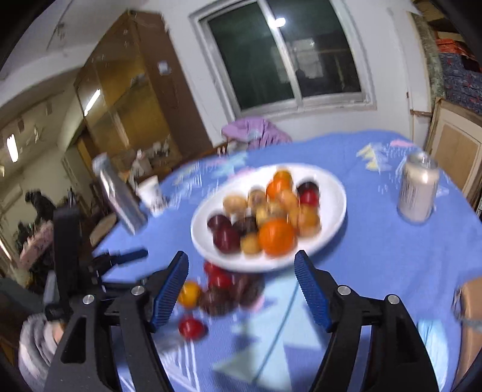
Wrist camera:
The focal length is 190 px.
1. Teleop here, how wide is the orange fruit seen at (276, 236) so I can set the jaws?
roughly 4.6 centimeters
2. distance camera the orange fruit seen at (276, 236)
roughly 21.7 centimeters
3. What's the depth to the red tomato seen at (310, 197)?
roughly 27.7 centimeters
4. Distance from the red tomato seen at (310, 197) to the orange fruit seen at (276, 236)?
roughly 10.1 centimeters
